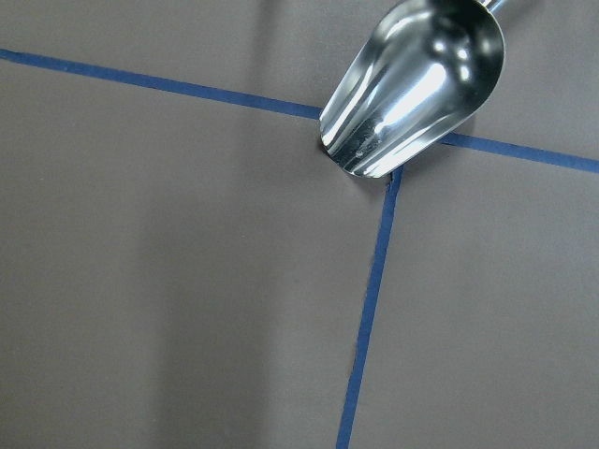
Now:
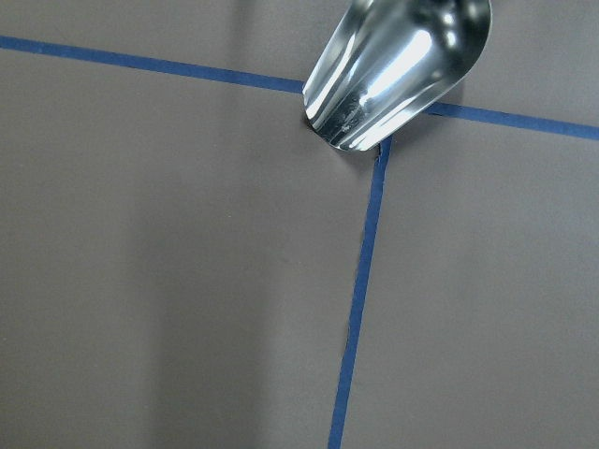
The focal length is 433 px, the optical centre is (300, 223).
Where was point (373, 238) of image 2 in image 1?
[383, 261]
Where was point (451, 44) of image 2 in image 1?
[465, 78]
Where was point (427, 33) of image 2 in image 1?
[441, 66]
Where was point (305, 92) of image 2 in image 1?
[322, 118]
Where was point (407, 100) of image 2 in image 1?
[421, 130]
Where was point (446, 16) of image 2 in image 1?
[461, 51]
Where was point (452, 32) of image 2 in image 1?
[466, 66]
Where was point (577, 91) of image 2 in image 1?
[585, 126]
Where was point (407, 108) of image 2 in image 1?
[421, 137]
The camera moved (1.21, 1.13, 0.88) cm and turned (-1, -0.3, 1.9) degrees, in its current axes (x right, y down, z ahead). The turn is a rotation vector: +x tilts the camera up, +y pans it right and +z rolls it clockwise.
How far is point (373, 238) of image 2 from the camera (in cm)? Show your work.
Same point in image 1: (383, 261)
Lens distortion: small
Corrected for the turn = (383, 261) rotated by (1, 0.3, -1.9) degrees = (386, 251)
Disparity in x = 386 - 373 = 13 px
Pixels from centre = 386 - 300 = 86 px
Depth = (focal length * move right - pixels from centre * move ahead) / disparity = (433 * 1.21 - 86 * 0.88) / 13 = (523.93 - 75.68) / 13 = 448.25 / 13 = 34.5 cm
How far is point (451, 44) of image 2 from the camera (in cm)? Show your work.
Same point in image 1: (465, 78)
Lens distortion: small
Corrected for the turn = (465, 78) rotated by (1, 0.3, -1.9) degrees = (464, 64)
Disparity in y = 64 - 44 = 20 px
Pixels from centre = 64 - 223 = -159 px
Depth = (focal length * move down - pixels from centre * move ahead) / disparity = (433 * 1.13 - (-159) * 0.88) / 20 = (489.29 - (-139.92)) / 20 = 629.21 / 20 = 31.5 cm
